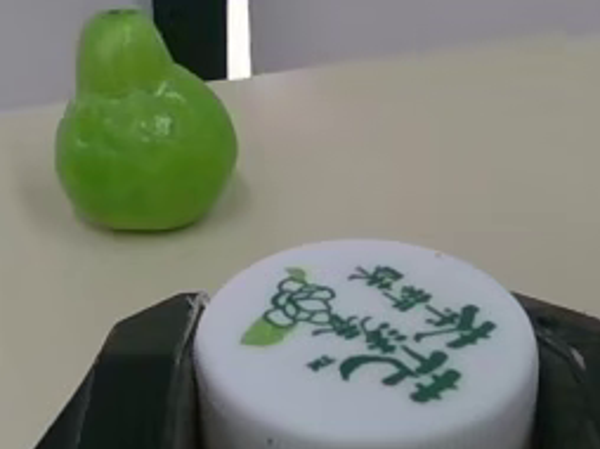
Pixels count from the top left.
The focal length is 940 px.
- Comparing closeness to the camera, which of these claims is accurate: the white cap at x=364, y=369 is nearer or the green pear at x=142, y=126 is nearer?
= the white cap is nearer
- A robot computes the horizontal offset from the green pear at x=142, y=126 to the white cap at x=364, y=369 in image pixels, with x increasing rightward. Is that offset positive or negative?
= positive
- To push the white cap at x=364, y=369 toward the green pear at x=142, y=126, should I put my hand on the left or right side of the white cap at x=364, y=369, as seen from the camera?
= right
